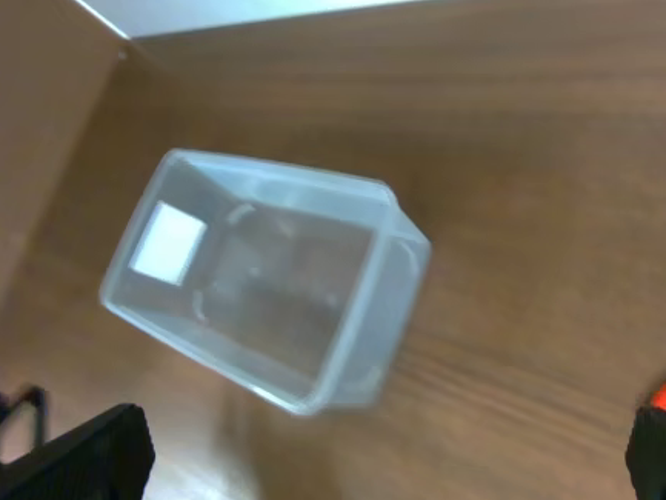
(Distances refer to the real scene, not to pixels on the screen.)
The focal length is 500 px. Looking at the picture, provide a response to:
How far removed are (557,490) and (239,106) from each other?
604mm

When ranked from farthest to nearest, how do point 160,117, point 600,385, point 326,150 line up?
1. point 160,117
2. point 326,150
3. point 600,385

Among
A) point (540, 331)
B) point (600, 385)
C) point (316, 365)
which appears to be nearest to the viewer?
point (600, 385)

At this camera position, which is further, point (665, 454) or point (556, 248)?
point (556, 248)

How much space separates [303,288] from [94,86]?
70.8cm

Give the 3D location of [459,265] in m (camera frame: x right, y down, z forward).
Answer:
(0.114, 0.014, 0.439)

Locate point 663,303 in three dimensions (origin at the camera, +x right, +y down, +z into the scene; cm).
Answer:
(23.9, 3.9, 33.6)

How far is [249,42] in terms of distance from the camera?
762 mm

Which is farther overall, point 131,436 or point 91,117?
point 91,117

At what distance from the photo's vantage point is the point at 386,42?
596 millimetres

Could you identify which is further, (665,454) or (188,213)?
(188,213)

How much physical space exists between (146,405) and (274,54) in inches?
19.26

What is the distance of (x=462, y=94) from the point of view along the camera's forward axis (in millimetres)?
504

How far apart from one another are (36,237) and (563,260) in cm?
87.4

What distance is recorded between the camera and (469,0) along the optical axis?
1.786 feet

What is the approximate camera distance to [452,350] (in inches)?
16.35

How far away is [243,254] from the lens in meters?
0.603

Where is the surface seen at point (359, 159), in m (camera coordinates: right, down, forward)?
(0.030, -0.101, 0.554)

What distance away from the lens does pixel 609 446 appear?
326mm

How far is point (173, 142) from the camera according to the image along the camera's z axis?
0.780 m

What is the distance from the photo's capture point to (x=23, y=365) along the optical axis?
2.591ft

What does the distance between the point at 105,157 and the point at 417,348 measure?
2.241 ft

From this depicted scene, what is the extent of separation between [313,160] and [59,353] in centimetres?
46.7
